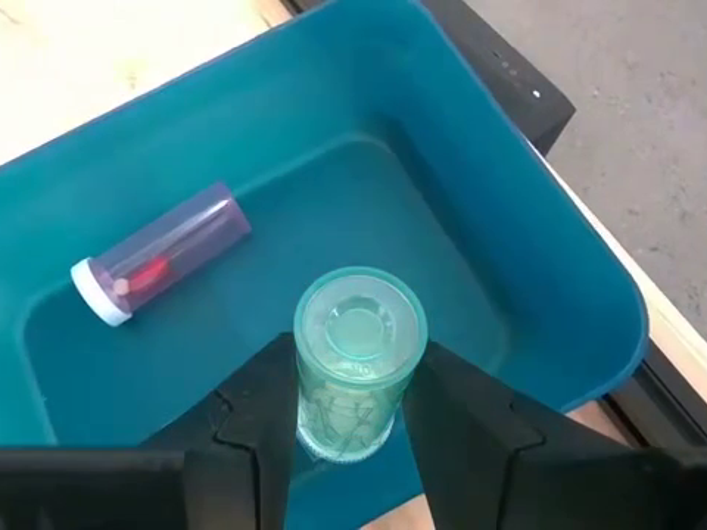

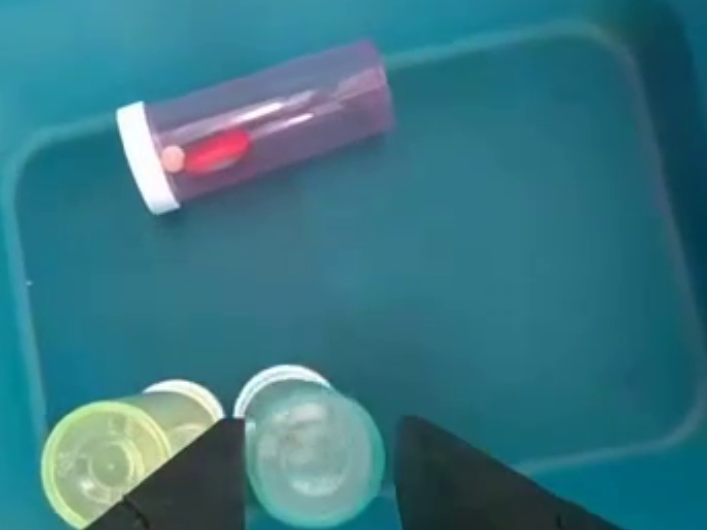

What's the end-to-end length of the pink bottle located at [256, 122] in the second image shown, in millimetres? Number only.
64
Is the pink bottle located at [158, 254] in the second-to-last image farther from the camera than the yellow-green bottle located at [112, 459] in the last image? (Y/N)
Y.
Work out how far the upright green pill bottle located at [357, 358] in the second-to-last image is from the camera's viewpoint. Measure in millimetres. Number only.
78
